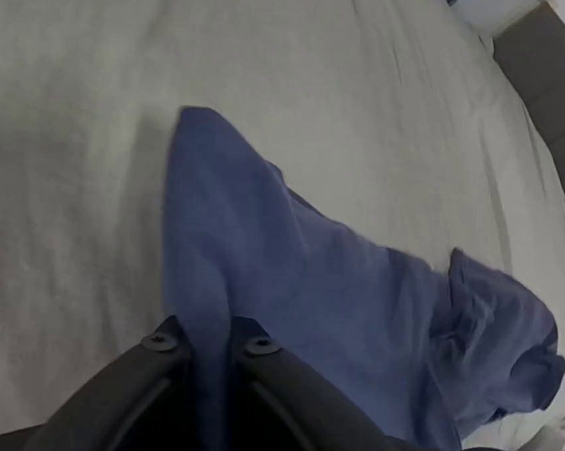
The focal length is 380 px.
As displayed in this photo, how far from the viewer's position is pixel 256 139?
0.668 ft

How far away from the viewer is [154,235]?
0.481 feet

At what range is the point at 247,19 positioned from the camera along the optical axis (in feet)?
0.757

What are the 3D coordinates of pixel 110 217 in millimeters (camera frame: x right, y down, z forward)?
(-66, -2, 136)

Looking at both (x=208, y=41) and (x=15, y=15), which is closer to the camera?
(x=15, y=15)

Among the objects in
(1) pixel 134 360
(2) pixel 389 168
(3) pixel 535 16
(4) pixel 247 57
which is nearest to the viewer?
(1) pixel 134 360

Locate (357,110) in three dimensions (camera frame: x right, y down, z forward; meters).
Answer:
(0.062, -0.090, 0.293)

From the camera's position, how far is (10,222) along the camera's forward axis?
0.108 meters

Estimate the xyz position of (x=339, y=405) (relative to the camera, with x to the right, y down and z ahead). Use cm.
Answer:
(1.3, 3.8, 7.4)

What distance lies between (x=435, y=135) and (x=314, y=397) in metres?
0.388

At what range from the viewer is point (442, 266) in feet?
1.053

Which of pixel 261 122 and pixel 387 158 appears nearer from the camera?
pixel 261 122

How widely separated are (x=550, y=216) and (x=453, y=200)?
0.541m

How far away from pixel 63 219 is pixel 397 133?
0.956 ft

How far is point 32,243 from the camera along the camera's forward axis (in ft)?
0.368

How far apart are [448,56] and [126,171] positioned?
63.3cm

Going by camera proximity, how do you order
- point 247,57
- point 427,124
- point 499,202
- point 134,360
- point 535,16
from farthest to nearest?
point 535,16 → point 499,202 → point 427,124 → point 247,57 → point 134,360

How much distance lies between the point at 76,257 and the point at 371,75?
308mm

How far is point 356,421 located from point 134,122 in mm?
144

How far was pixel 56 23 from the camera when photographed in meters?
0.134

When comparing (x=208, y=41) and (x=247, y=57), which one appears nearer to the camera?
(x=208, y=41)

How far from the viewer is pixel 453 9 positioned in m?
1.113

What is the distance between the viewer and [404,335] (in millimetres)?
226
